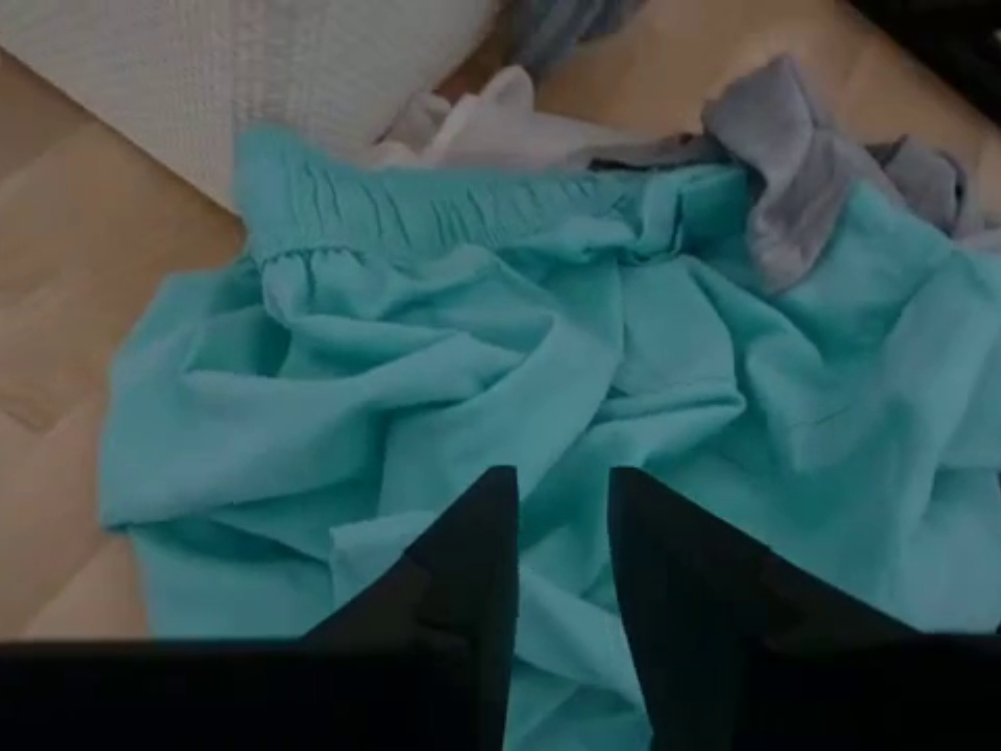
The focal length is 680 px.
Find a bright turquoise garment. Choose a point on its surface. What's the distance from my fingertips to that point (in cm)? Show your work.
Where the fingertips would meet: at (568, 500), depth: about 11.0 cm
Bright turquoise garment: at (614, 374), depth: about 22.1 cm
Forward = object depth - fingertip depth = 22.1 - 11.0 = 11.1 cm
Right of the fingertips: about 2.5 cm
Down from the fingertips: about -2.2 cm
Straight-line distance = sqrt(forward^2 + right^2 + down^2) = sqrt(11.1^2 + 2.5^2 + (-2.2)^2) = 11.6 cm
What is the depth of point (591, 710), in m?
0.196
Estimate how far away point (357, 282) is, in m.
0.214
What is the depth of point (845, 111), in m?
0.500
